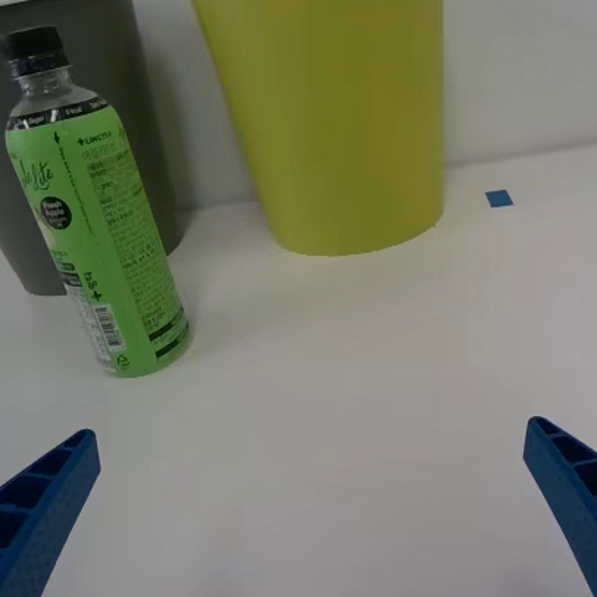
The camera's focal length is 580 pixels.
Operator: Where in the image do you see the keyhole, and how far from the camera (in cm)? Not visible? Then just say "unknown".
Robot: unknown
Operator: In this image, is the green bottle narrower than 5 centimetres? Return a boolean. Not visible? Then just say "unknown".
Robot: false
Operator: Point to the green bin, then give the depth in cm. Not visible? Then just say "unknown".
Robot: 330,83, 40.1 centimetres
